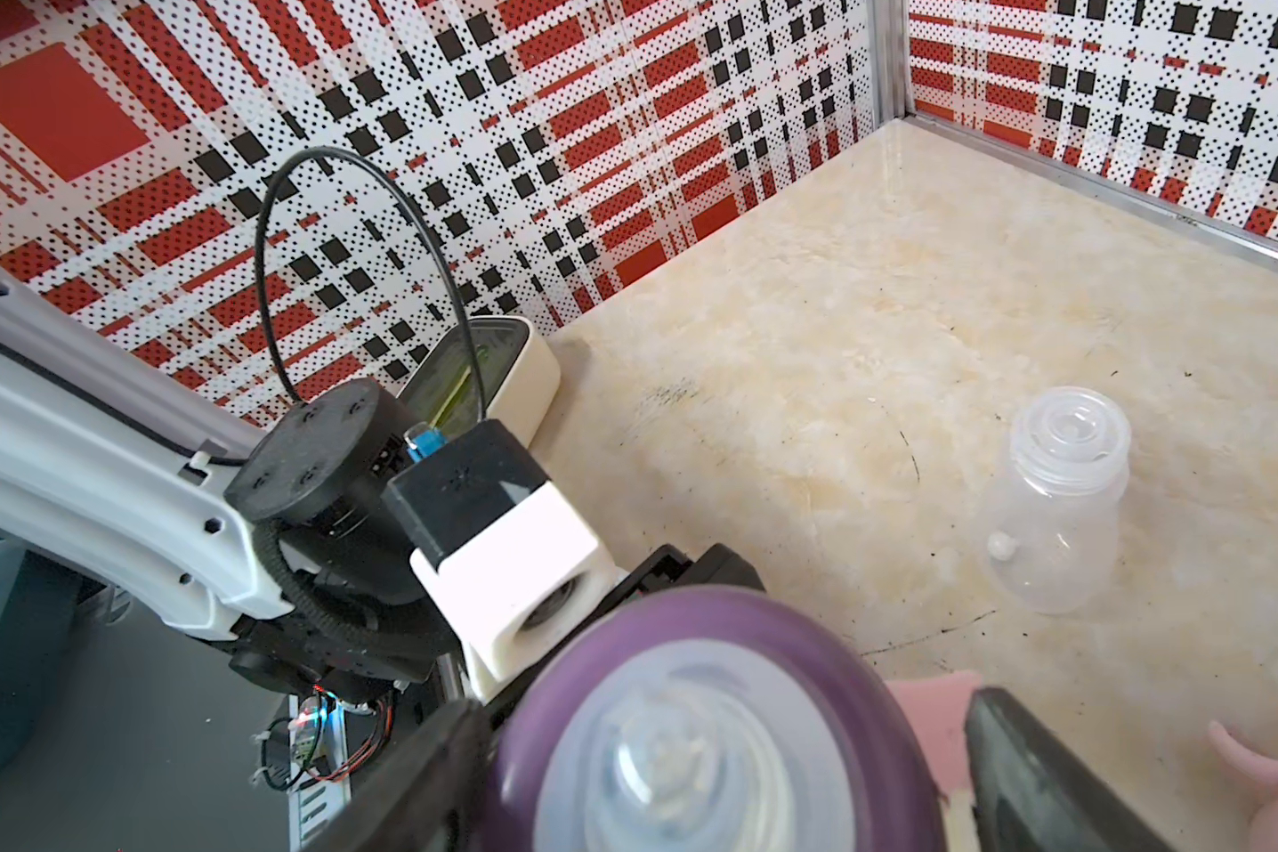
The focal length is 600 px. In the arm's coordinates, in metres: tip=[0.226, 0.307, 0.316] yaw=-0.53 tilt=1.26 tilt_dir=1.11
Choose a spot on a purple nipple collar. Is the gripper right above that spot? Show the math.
Purple nipple collar: at (869, 712)
Where the gripper would land: below the image
Gap right in the image ≈ 0.023 m
Gap up in the image ≈ 0.000 m
Image right, in the arm's axes = (cos(yaw), sin(yaw)) = (cos(-0.53), sin(-0.53)) = (0.863, -0.506)
Image up, in the arm's axes = (-sin(yaw), cos(yaw)) = (0.506, 0.863)
Move = gap right · image right + gap up · image up = 0.023 · (0.863, -0.506) + 0.000 · (0.506, 0.863) = (0.020, -0.012) m
Goal = tip + move = (0.226, 0.307) + (0.020, -0.012) = (0.246, 0.295) m
Distance to move = √(0.020² + (-0.012)²) = 0.023 m
Lined up (within 0.02 m)? 0.023 ≥ 0.02, so no
